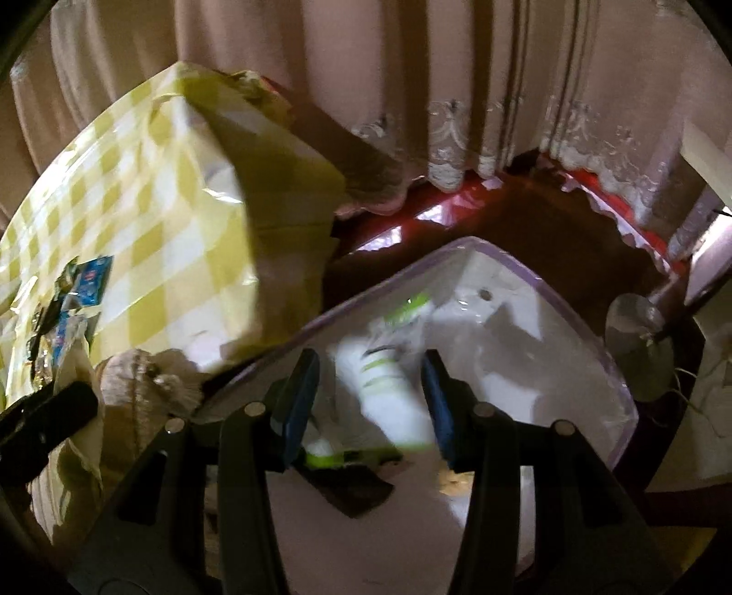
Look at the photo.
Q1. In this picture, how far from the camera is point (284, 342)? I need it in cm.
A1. 21.6 centimetres

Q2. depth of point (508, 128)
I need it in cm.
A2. 85.4 centimetres

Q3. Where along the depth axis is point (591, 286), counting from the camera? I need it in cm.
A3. 86.9 centimetres

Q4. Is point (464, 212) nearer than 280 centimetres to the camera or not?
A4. yes

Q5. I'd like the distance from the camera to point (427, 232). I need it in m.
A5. 1.104 metres

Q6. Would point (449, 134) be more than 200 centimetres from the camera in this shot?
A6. no

